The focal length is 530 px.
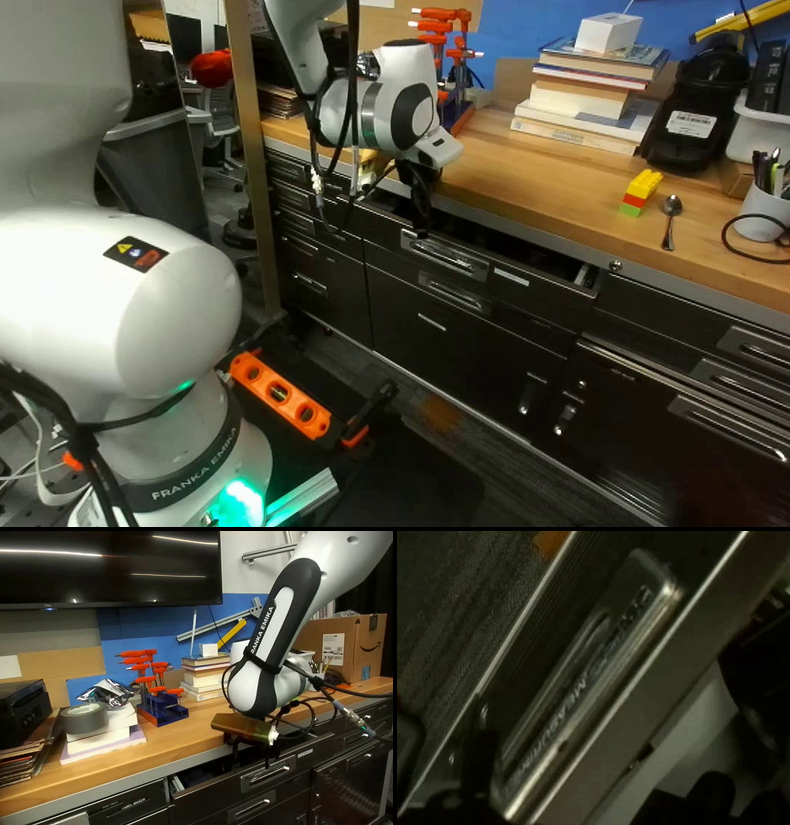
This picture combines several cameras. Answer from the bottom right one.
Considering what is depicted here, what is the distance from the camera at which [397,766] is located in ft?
3.600

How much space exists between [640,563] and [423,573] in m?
0.871

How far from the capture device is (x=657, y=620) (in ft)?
0.609

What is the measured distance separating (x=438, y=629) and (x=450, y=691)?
0.142 m

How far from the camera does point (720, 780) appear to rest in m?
0.260

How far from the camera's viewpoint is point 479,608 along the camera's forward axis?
104.1 cm

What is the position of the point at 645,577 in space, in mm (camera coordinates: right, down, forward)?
(19, -38, 202)

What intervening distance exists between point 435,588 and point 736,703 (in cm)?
87.0

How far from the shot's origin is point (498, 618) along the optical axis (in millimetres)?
1055

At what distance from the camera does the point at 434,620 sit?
1.038 metres

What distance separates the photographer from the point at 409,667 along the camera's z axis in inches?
42.30

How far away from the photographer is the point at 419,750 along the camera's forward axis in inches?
45.25

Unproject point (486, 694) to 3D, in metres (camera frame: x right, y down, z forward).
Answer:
(-0.171, 0.027, 0.833)

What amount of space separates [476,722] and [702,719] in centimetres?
58.4

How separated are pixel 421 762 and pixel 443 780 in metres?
0.394

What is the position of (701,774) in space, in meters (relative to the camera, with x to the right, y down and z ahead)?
(0.052, 0.047, 0.265)

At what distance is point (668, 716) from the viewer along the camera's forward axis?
0.201 meters

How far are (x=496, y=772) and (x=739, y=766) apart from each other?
0.167 meters
